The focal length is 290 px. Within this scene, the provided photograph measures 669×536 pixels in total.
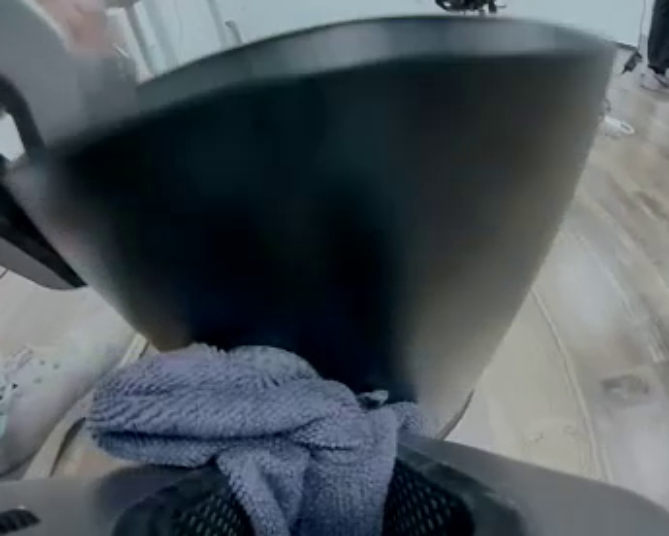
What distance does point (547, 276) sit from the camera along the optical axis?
0.30 meters

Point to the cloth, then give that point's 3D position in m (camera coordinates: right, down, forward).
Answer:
(289, 457), at (-0.011, 0.049, 0.067)

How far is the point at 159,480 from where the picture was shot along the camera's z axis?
0.06 metres

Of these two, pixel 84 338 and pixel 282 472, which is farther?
pixel 84 338

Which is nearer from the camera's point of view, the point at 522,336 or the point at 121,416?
the point at 121,416

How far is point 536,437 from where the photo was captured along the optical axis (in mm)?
192

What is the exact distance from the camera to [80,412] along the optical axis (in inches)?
9.49

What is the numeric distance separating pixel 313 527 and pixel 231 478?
2.6 centimetres

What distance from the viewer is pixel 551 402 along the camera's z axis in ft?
0.68

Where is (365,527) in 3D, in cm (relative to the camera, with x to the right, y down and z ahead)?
(0.9, 6.9, 6.2)

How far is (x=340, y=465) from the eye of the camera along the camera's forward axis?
6.7 cm

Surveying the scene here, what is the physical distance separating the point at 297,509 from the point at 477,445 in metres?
0.20

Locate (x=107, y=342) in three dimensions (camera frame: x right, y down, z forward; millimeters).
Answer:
(-259, 83, 276)

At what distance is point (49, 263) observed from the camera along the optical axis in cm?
8.3

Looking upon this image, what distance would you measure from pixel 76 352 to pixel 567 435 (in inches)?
18.82

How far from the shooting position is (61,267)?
0.09 meters

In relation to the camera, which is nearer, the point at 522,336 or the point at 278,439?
the point at 278,439
